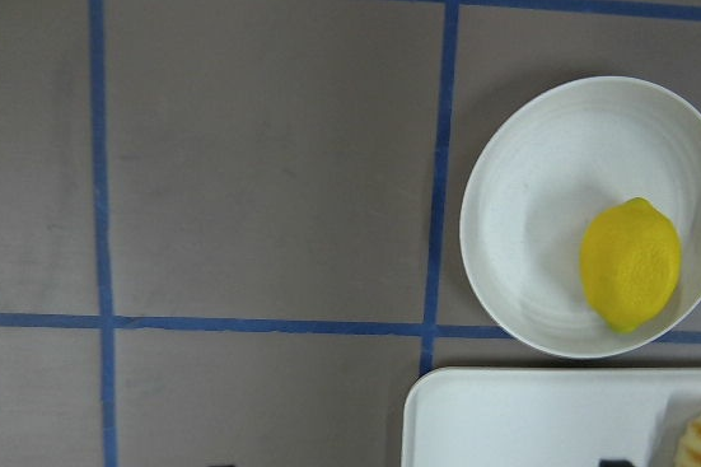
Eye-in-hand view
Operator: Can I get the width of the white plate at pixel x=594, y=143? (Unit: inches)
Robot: approximately 7.8 inches
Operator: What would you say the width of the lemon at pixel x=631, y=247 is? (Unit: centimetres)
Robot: approximately 7.0 centimetres
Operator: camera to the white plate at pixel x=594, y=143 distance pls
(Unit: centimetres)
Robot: approximately 42.2 centimetres
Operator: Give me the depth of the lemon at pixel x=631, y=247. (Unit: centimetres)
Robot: approximately 38.7 centimetres
